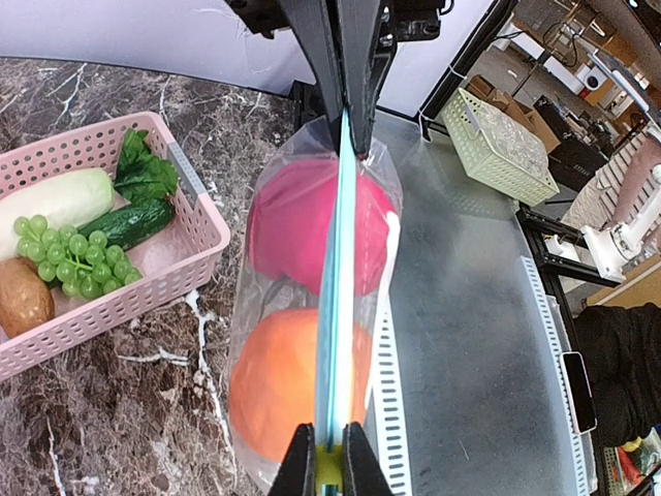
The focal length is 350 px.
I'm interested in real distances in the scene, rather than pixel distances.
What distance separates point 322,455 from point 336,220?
0.07m

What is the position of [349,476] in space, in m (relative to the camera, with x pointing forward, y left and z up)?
(0.066, -0.006, -0.050)

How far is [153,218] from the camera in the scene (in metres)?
0.35

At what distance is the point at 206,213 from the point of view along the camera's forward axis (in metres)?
0.32

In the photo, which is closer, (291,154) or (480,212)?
(291,154)

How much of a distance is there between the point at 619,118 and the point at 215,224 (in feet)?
16.66

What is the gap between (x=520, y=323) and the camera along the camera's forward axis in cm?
51.6

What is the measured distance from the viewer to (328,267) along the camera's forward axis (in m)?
0.11

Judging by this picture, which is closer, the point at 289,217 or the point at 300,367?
the point at 300,367

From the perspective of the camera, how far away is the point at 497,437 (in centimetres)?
38.6

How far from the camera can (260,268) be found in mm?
163

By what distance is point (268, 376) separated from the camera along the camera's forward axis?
0.13 m

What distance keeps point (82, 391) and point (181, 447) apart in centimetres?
10.7

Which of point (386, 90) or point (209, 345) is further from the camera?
point (386, 90)

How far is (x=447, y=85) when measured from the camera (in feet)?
2.13

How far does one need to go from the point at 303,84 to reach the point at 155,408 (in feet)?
2.04

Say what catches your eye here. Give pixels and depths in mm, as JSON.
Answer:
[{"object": "orange fruit", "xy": [294, 388], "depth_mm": 130}]

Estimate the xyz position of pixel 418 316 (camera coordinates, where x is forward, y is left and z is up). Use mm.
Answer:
(446, -127, -88)
